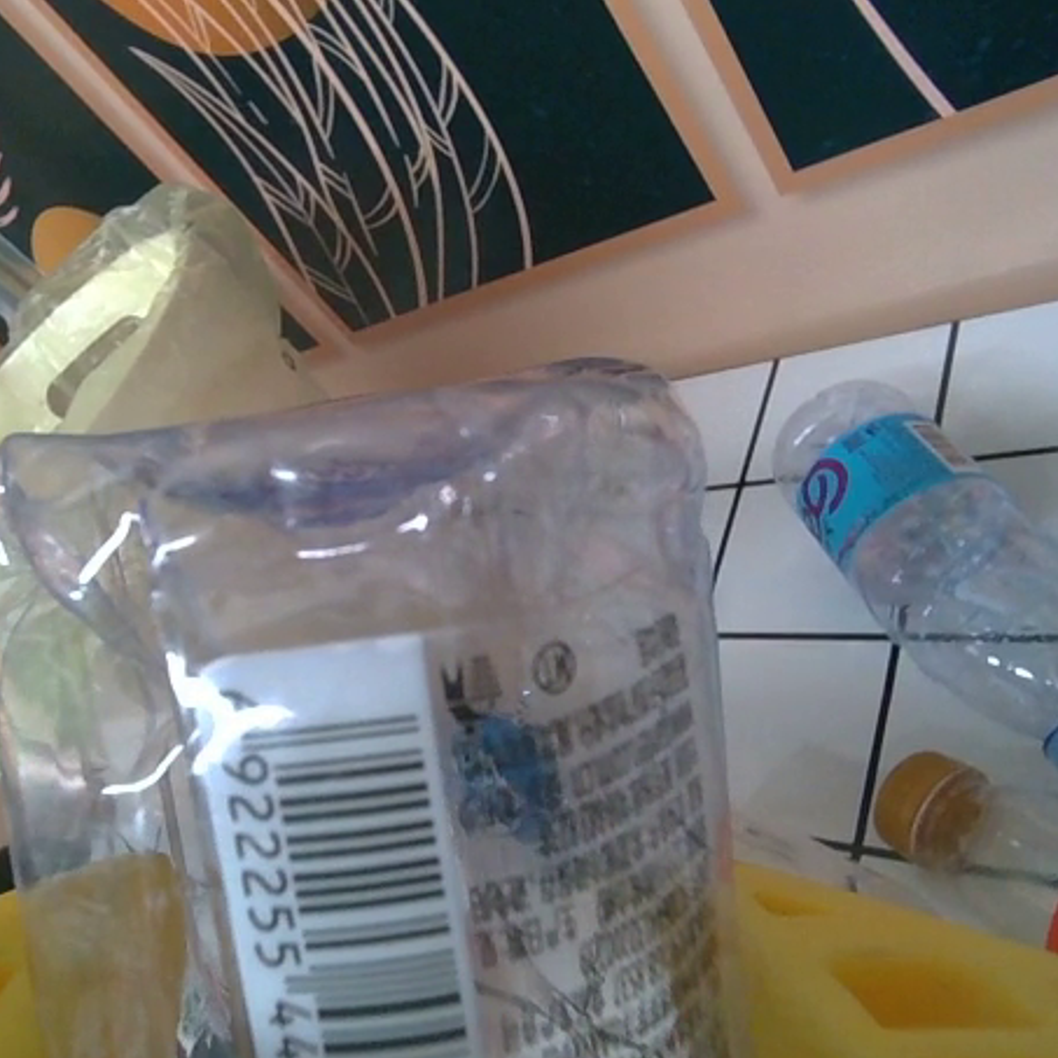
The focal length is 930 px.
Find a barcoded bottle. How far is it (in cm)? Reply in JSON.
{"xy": [972, 589], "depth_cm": 35.6}
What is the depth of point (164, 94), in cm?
59.2
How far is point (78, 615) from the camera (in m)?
0.07
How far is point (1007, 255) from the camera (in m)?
0.46
